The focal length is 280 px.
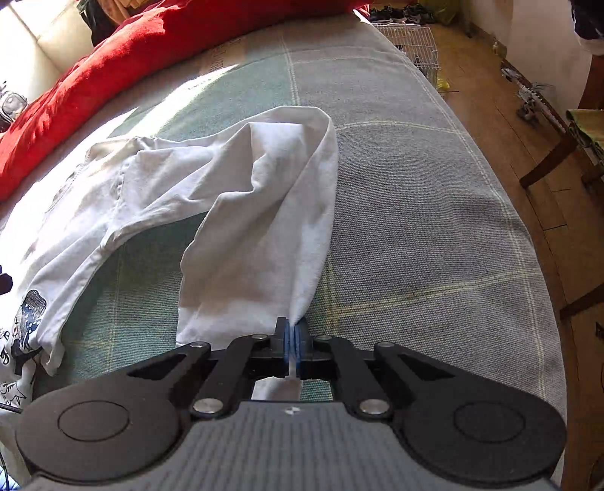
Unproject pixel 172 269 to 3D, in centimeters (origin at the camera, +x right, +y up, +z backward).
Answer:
(-9.6, -0.9, -21.2)

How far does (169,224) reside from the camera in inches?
9.12

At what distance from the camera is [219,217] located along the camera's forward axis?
0.151 metres

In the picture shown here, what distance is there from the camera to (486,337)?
0.146m

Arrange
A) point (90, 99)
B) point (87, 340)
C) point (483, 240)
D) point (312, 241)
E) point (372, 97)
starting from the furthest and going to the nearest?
point (90, 99), point (372, 97), point (87, 340), point (483, 240), point (312, 241)

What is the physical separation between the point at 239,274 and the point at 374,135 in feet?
0.537

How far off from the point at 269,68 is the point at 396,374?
368mm

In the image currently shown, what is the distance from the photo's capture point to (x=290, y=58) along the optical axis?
0.304 metres

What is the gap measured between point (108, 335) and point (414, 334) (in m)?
0.246

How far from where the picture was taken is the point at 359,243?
0.599 ft

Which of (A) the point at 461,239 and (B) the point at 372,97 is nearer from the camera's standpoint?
(A) the point at 461,239

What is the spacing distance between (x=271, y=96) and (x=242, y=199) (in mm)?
189

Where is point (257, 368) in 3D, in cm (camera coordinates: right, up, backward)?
(-1.2, -3.7, -8.9)

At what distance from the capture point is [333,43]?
1.022 ft

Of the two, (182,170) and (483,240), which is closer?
(483,240)

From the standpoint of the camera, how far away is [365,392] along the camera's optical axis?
6.1 cm

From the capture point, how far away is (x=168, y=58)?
0.389 metres

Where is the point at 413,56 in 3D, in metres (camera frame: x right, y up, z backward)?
(0.371, 0.617, -0.630)

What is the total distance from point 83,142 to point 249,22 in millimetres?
382

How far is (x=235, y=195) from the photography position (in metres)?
0.149

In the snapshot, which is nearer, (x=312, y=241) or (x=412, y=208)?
(x=312, y=241)

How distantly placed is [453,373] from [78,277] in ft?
0.923

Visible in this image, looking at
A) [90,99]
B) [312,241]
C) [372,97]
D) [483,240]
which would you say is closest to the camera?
[312,241]
